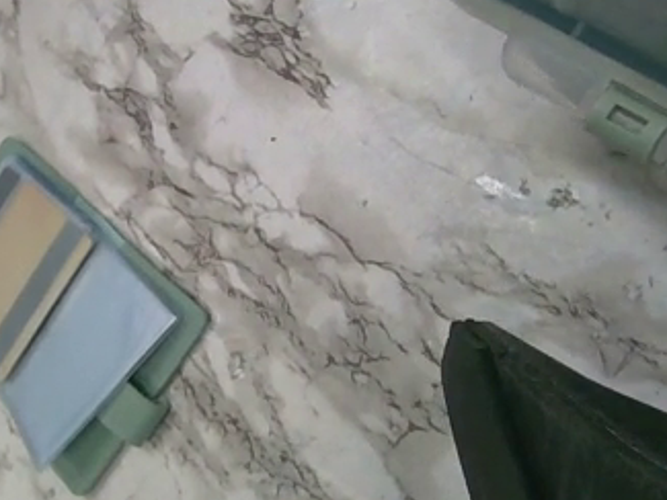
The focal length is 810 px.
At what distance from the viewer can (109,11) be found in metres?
0.40

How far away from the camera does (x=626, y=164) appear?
293 millimetres

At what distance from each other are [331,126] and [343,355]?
96mm

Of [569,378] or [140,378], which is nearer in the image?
[569,378]

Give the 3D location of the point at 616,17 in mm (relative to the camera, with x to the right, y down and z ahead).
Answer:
(59, -49, 173)

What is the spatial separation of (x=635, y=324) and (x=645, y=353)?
1.0cm

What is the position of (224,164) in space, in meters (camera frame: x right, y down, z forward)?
(-0.049, -0.038, 0.358)

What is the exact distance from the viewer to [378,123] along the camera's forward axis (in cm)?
33.2

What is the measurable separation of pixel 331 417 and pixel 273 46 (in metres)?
0.16

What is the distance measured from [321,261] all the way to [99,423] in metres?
0.13

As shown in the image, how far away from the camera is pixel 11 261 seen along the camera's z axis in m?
0.38

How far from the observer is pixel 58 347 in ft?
1.20

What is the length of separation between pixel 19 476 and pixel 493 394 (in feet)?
1.03

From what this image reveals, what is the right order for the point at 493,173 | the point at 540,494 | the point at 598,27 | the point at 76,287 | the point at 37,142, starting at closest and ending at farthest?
the point at 540,494
the point at 598,27
the point at 493,173
the point at 76,287
the point at 37,142

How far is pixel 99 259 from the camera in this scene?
0.37 meters

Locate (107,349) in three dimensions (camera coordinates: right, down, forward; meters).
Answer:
(-0.100, 0.044, 0.350)

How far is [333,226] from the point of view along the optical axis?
1.091ft

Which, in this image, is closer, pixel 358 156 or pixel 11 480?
pixel 358 156

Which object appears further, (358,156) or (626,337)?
(358,156)

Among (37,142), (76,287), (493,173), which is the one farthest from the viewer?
(37,142)

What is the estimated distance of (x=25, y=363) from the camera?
14.69 inches

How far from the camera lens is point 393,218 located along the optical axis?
0.32 m

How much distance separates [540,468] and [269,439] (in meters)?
0.23
